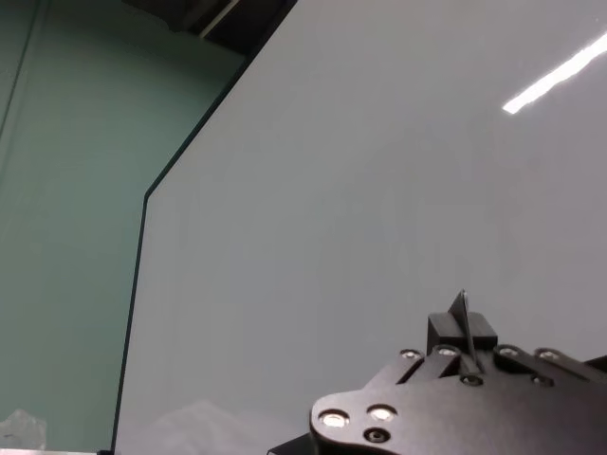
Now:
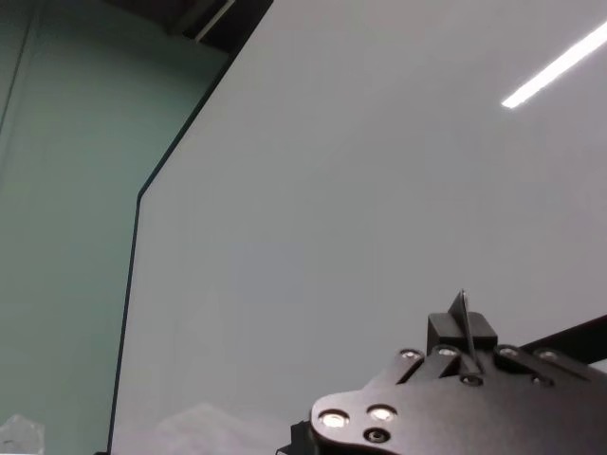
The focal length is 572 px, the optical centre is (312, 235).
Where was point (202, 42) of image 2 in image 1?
[207, 39]
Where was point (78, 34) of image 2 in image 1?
[83, 30]
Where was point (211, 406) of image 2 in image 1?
[219, 409]
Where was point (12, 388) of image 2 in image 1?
[14, 382]
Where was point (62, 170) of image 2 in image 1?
[66, 166]
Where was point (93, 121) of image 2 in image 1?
[97, 118]
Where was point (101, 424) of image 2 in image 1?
[102, 419]
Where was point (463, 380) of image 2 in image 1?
on the gripper
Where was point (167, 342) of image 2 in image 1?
[174, 344]
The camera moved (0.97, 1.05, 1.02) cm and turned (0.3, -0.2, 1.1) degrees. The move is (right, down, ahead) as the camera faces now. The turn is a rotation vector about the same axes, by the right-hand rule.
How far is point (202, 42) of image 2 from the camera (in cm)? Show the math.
Same point in image 1: (207, 39)
Lens distortion: small
Corrected for the turn = (207, 39) rotated by (-0.3, 0.2, -1.1) degrees = (206, 44)
Shift in x = 206 - 202 = 4 px, too small to triangulate
Depth ~ 249.8 cm
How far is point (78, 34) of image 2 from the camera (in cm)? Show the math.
Same point in image 1: (83, 30)
Lens distortion: small
Corrected for the turn = (83, 30) rotated by (-0.3, 0.2, -1.1) degrees = (82, 38)
Shift in x = 82 - 78 = 4 px, too small to triangulate
Depth ~ 205.0 cm
